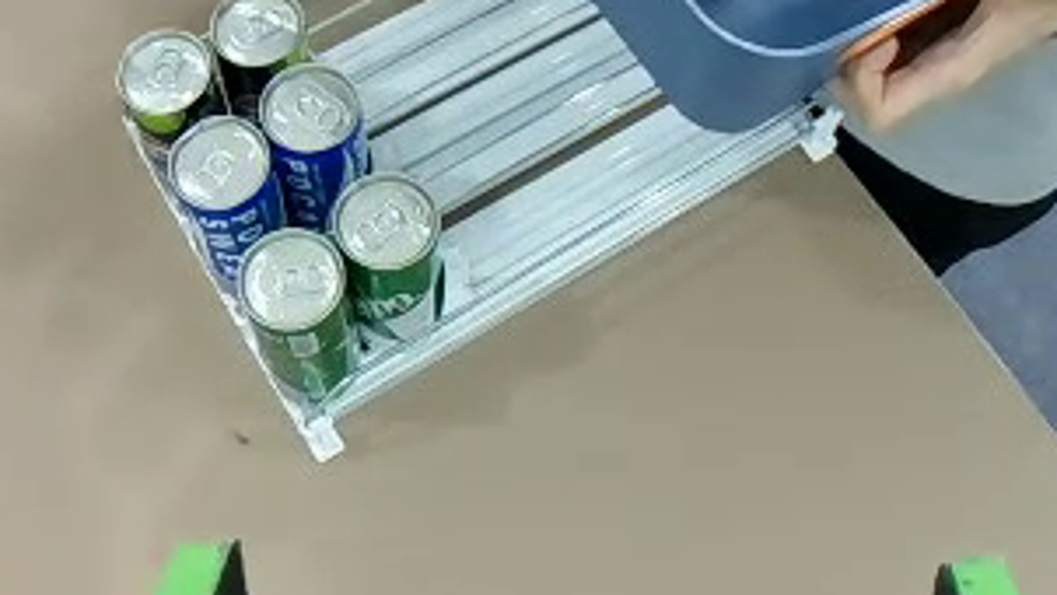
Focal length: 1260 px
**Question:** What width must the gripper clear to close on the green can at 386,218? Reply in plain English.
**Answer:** 4 centimetres

